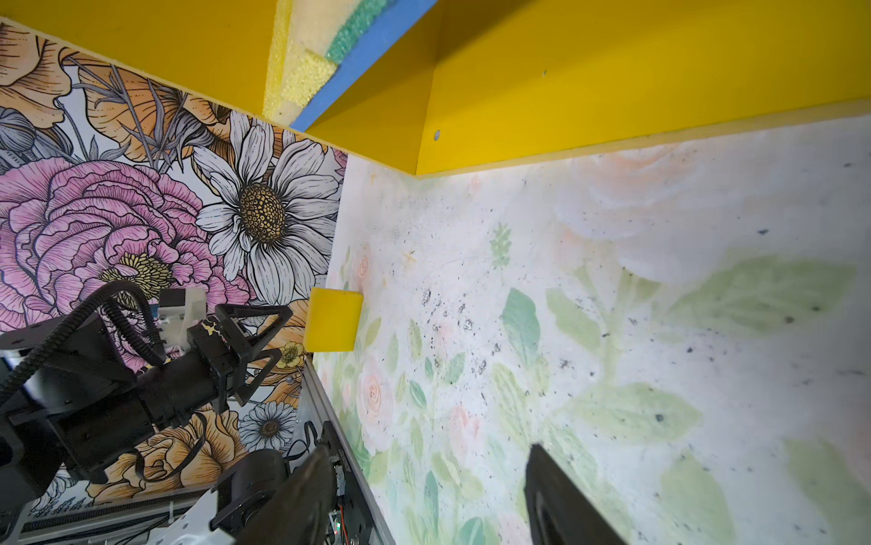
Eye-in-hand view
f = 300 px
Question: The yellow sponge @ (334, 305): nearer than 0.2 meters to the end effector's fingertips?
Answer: No.

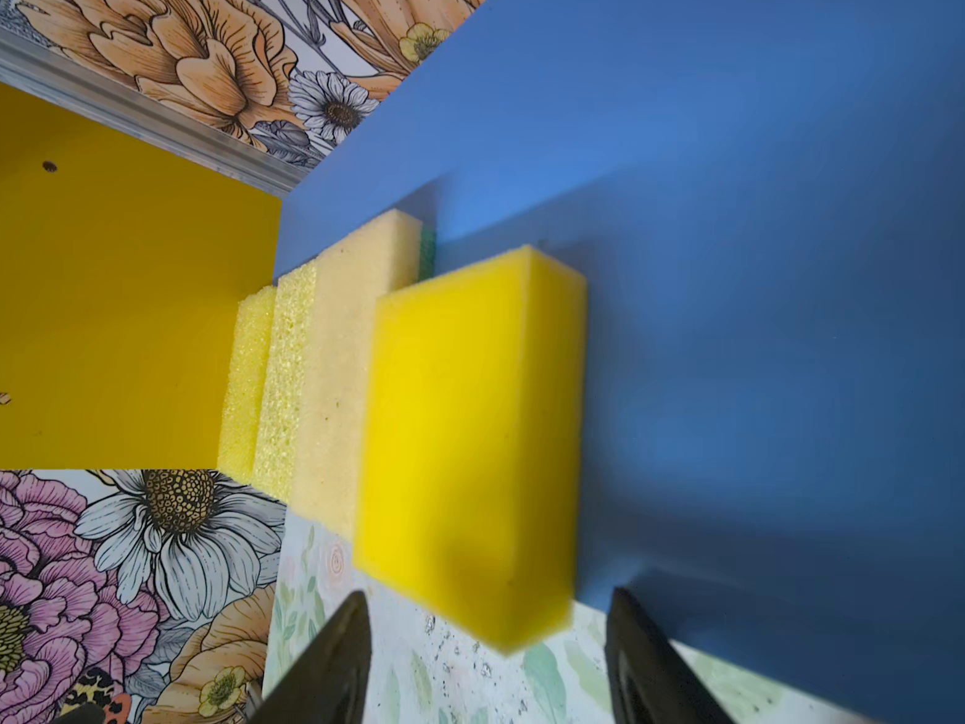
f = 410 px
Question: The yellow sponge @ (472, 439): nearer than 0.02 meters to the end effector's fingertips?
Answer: No.

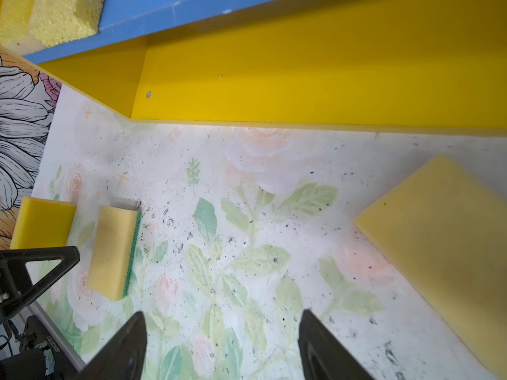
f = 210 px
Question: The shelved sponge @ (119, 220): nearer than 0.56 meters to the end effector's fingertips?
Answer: Yes.

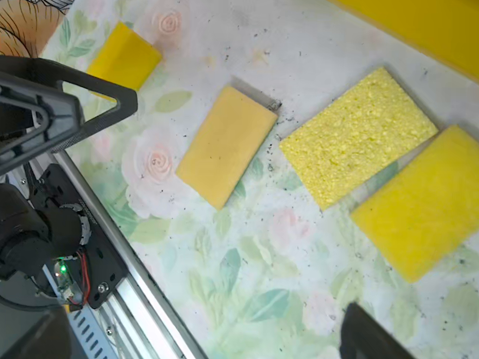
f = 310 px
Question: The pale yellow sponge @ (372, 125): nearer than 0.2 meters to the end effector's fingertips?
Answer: No.

